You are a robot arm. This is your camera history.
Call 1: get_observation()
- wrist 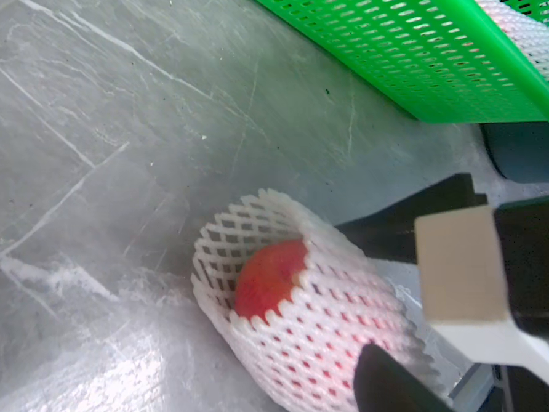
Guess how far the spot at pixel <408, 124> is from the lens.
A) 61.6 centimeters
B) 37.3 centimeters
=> B)
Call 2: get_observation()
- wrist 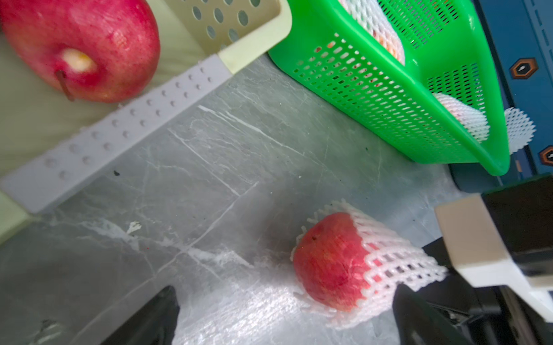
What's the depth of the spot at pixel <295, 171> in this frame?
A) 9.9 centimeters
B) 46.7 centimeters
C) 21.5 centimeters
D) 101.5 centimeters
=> C)
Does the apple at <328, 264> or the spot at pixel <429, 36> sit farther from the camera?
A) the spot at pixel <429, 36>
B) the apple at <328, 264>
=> A)
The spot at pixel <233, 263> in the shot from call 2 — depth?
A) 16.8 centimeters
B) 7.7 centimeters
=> A)
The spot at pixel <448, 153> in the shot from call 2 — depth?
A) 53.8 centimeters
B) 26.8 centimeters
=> B)
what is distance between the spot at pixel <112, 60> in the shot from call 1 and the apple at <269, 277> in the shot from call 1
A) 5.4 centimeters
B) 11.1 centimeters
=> B)
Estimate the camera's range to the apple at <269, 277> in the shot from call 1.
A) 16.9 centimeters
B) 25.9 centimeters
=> A)
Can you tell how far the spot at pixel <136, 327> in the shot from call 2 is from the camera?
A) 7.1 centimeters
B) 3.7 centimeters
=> A)
